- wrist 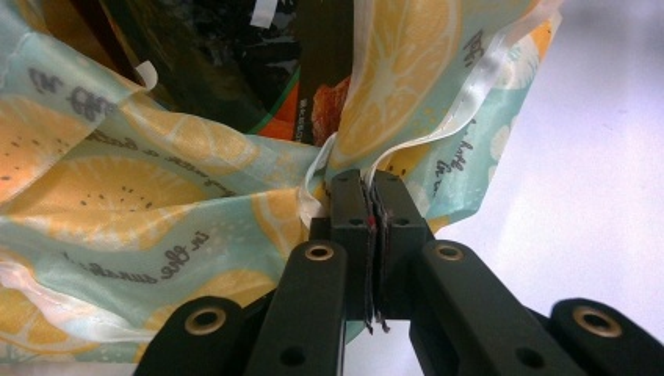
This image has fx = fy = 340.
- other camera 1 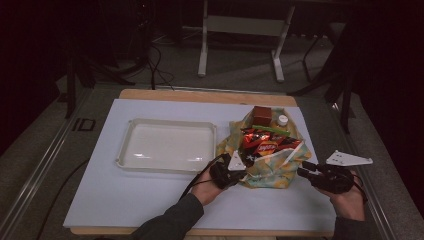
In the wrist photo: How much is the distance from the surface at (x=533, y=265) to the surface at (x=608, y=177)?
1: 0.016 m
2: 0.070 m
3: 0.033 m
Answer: 2
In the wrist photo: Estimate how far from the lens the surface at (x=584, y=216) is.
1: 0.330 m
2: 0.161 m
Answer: 2
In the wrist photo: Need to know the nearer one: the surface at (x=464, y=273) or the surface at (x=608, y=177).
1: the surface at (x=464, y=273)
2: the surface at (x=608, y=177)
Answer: 1
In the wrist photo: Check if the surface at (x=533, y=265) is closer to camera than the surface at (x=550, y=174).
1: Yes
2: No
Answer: 1
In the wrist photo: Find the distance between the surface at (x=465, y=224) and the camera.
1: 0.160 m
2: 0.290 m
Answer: 1
